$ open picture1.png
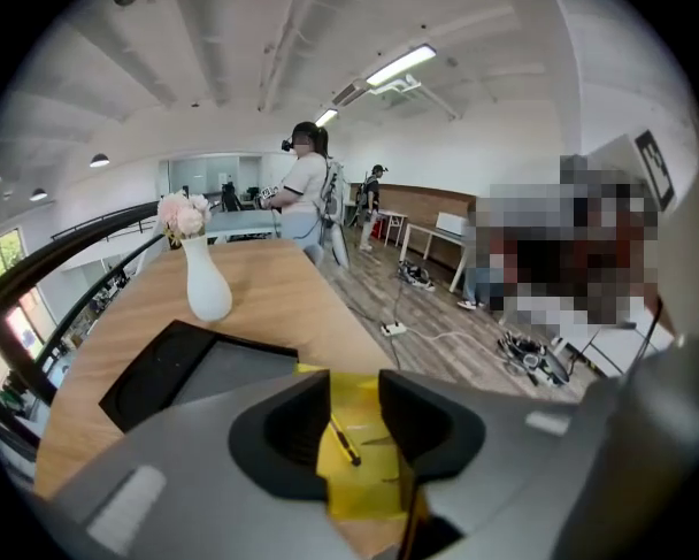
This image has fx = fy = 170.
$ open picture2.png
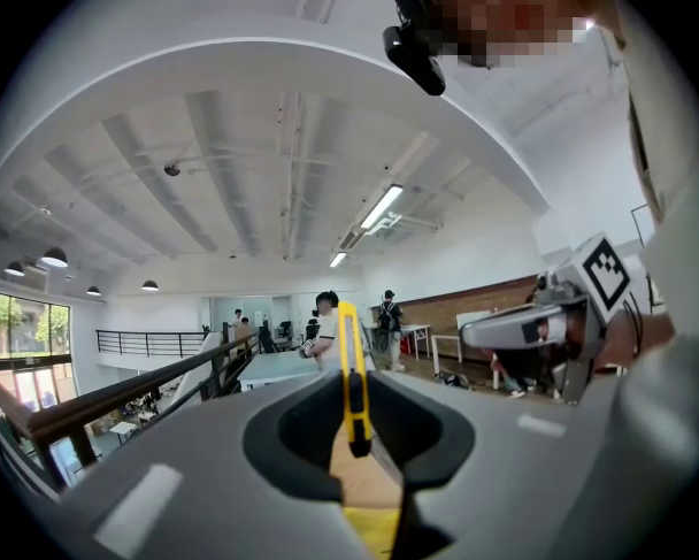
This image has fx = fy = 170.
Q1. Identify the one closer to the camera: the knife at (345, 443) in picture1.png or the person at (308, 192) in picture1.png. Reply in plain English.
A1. The knife is nearer the lens.

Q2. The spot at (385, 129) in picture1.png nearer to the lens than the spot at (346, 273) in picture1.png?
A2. No.

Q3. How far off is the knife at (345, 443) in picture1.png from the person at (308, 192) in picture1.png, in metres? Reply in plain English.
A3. About 1.23 m, straight-line.

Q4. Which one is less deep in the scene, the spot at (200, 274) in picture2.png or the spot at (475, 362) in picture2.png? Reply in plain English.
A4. The spot at (475, 362) in picture2.png, by the look of it.

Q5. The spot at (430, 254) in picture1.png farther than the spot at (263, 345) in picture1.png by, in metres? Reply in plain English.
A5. Roughly 3.28 m.

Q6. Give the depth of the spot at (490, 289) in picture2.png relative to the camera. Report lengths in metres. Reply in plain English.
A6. Somewhere near 2.55 m.

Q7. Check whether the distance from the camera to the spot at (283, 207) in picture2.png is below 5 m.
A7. Yes.

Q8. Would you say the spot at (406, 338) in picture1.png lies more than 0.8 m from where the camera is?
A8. Yes.

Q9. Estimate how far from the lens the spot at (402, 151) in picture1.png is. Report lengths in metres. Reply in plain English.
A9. I'd say 3.42 m.

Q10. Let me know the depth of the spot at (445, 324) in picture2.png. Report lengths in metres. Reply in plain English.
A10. It's about 3.48 m away.

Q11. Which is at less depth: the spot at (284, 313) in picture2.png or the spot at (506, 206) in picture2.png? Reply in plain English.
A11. Closer: the spot at (506, 206) in picture2.png

